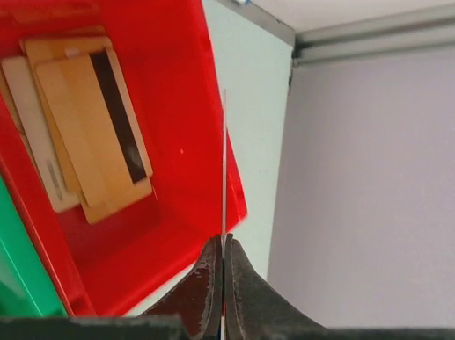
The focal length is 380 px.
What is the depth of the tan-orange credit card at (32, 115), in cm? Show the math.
Actual size: about 8.6 cm
Edge pixels: (11, 58), (67, 208)
Size in the image = sqrt((67 - 11)^2 + (208 - 58)^2) = 160 px
Distance = focal length * actual size / size in the image = 380 * 8.6 / 160 = 20.4 cm
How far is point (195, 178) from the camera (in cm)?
24.7
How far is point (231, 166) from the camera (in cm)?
22.7
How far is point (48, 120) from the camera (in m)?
0.214
